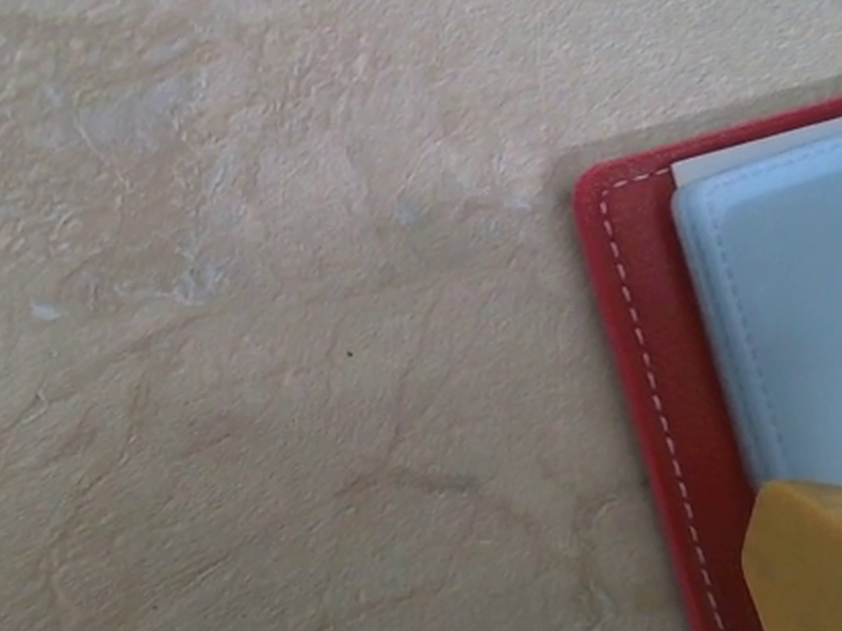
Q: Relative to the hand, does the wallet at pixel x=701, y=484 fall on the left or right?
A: Relative to the gripper, the wallet at pixel x=701, y=484 is on the right.
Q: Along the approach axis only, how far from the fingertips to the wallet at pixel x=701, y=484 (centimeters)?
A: To be level with the wallet at pixel x=701, y=484, the gripper must still advance 1.1 centimeters.
